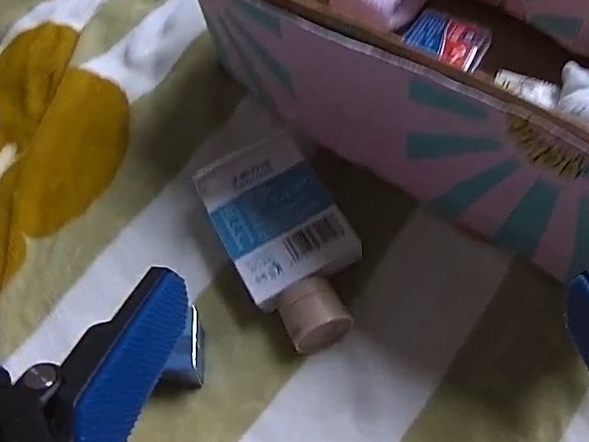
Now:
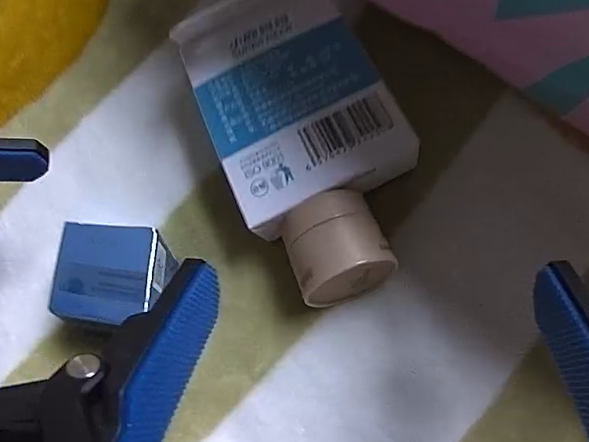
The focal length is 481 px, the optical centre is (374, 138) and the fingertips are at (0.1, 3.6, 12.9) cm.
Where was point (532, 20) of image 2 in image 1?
[428, 161]
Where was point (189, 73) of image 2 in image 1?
[205, 202]
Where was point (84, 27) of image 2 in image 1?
[111, 160]
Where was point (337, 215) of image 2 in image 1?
[312, 292]
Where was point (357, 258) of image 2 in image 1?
[327, 317]
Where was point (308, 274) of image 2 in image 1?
[296, 330]
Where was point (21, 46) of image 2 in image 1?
[58, 172]
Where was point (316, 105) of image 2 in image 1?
[293, 223]
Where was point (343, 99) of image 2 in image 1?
[310, 218]
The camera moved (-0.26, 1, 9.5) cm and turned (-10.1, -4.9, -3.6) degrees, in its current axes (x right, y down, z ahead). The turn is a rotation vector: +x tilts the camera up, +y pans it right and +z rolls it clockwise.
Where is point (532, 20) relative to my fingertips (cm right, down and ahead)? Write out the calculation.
Same point in image 1: (428, 161)
Lens distortion: too large to triangulate
Depth ≈ 14.9 cm
Right of the camera ≈ 5.2 cm
Down from the camera ≈ -3.9 cm
From the fingertips = (right, down, depth) − fingertips = (5.2, -3.9, 14.9) − (0.1, 3.6, 12.9) = (5.1, -7.5, 2.0) cm
Between the fingers? no
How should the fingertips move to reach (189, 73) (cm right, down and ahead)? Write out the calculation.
Same point in image 1: (205, 202)
Lens distortion: small
Corrected for the turn = (205, 202) rotated by (10.1, 4.9, 3.6) degrees = (250, 107)
Shift in x = 250 − 189 = 61 px
Pixels from centre = 250 − 374 = -124 px
Depth = (focal length × move right − pixels from centre × move ahead) / shift = (481 × (-0.26) − (-124) × 9.5) / 61 = (-125.06 − (-1178)) / 61 = 1052.94 / 61 = 17.3 cm
Right of the camera ≈ -7.1 cm
Down from the camera ≈ -2.5 cm
From the fingertips = (right, down, depth) − fingertips = (-7.1, -2.5, 17.3) − (0.1, 3.6, 12.9) = (-7.2, -6.1, 4.4) cm
Between the fingers? no
